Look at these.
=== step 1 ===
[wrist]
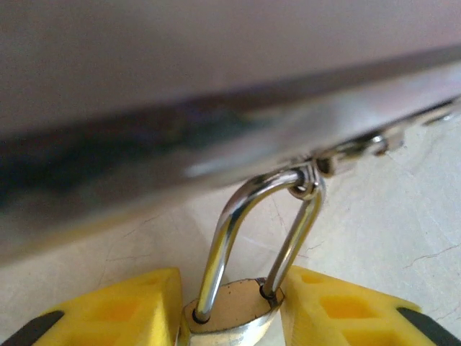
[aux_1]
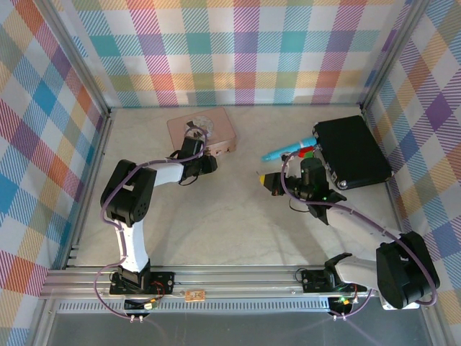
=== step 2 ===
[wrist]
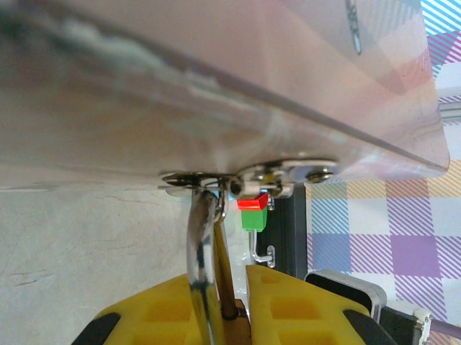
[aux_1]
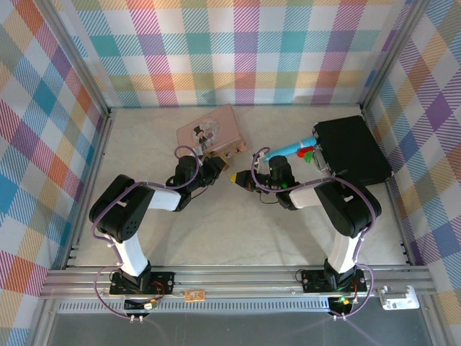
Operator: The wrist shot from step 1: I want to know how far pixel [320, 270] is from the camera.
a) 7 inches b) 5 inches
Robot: b)
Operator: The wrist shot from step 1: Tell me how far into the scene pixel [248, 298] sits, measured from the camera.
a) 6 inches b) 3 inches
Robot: b)
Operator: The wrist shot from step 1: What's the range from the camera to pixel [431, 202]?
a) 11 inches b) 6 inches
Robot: b)
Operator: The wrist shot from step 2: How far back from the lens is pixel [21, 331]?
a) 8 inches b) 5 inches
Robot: b)
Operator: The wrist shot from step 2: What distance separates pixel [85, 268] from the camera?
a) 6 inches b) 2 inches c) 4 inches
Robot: a)
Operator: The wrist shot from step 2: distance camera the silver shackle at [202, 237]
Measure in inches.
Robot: 2 inches
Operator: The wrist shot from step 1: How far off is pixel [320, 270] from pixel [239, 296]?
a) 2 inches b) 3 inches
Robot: a)
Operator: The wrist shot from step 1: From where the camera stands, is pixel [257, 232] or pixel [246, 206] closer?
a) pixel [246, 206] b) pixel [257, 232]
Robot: a)
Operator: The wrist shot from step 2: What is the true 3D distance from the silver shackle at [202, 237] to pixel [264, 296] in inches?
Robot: 1 inch
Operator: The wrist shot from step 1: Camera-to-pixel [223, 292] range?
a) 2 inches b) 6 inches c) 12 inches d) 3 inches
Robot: d)
